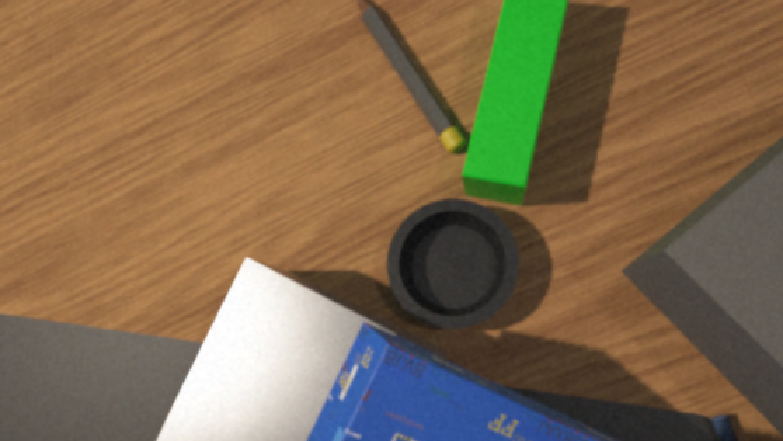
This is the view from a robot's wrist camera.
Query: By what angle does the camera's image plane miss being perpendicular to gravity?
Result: Approx. 15°.
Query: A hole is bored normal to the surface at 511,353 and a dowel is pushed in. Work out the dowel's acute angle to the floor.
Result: Approx. 90°.
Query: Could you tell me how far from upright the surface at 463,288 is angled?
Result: Approx. 90°.
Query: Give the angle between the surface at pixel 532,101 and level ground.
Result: Approx. 0°.
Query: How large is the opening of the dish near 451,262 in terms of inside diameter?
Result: Approx. 0.042 m.
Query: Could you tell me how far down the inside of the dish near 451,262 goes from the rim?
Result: Approx. 0.013 m.
